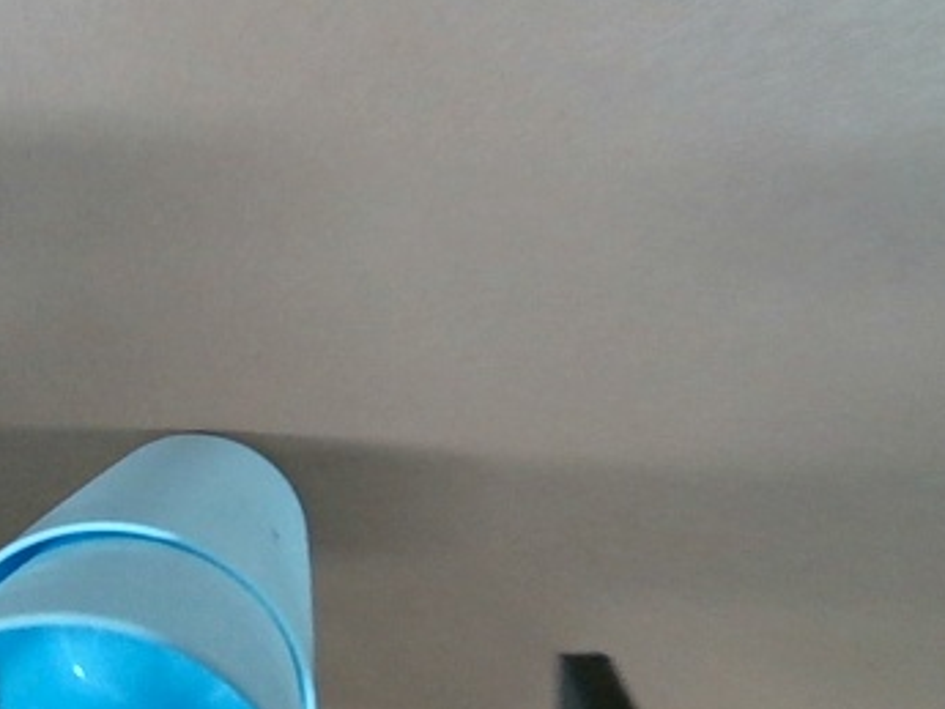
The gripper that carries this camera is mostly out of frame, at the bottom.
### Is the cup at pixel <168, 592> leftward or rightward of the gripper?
left

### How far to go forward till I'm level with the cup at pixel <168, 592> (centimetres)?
0.7

